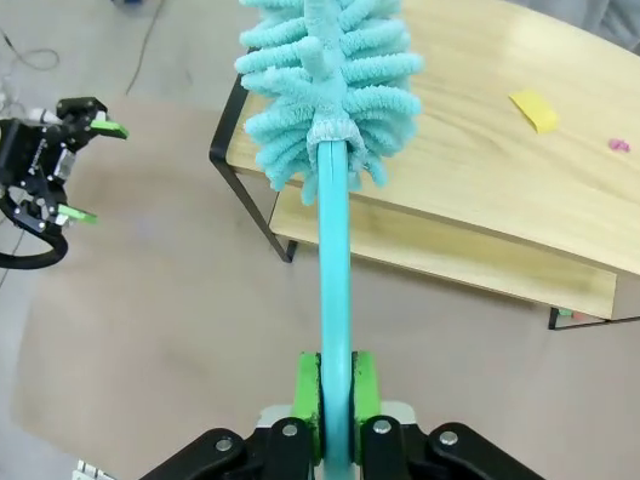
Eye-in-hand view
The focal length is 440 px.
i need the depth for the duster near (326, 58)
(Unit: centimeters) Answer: 12.7 centimeters
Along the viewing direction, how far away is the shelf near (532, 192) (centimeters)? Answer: 26.1 centimeters
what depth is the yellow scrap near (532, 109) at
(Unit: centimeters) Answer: 27.4 centimeters
